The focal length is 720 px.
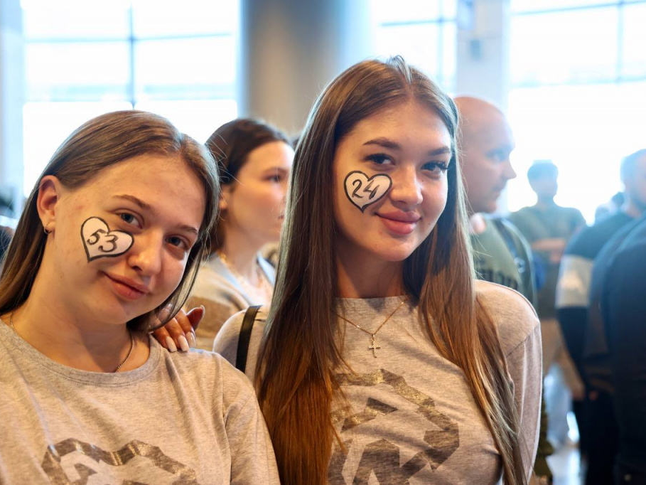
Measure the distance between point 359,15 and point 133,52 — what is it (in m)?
5.49

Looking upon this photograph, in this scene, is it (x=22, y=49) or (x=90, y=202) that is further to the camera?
(x=22, y=49)

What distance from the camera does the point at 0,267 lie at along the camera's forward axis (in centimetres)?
135

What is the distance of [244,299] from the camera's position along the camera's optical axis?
85.2 inches

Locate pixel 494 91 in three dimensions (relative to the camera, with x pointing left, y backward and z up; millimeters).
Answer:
(-1833, -7726, 1617)

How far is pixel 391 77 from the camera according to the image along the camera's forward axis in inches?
58.4

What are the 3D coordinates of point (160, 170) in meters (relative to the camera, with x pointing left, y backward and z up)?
(0.28, -1.24, 0.12)

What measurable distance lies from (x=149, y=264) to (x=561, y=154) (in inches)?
283

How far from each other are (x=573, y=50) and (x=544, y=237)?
406cm

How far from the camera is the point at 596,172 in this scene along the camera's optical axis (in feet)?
25.0

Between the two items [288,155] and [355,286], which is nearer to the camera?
[355,286]

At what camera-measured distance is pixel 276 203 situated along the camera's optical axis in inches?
91.2

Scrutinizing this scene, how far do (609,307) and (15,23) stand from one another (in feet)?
29.1

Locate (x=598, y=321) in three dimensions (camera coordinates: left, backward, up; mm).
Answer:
(-1176, -3093, -339)

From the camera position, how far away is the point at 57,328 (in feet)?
3.98

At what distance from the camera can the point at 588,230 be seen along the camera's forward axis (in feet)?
12.6

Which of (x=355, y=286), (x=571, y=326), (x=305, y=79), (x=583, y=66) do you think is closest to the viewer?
(x=355, y=286)

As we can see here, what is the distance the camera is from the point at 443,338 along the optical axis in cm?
151

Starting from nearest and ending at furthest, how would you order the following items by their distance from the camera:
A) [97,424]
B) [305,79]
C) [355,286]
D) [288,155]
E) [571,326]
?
[97,424], [355,286], [288,155], [571,326], [305,79]

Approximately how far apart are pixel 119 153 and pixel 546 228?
13.7ft

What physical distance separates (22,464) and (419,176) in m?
0.88

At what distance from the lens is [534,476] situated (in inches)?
69.6

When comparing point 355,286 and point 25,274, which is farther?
point 355,286
